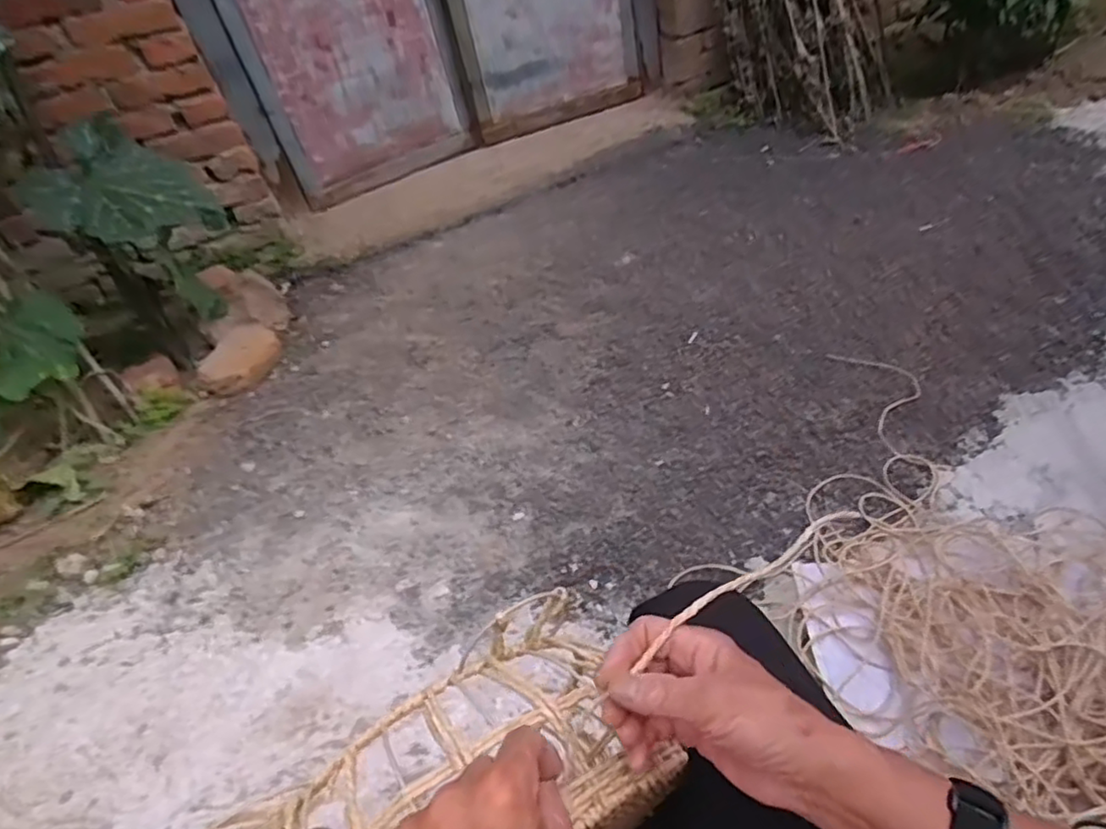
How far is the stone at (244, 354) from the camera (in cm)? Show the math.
Edges: (269, 328), (211, 392)
Real size ≈ 20.6 cm
Size in pixels = sqrt((269 - 211)^2 + (392 - 328)^2) = 86 px
Focal length ≈ 670 px
Depth = focal length * real size / size in pixels = 670 * 20.6 / 86 = 160.5 cm
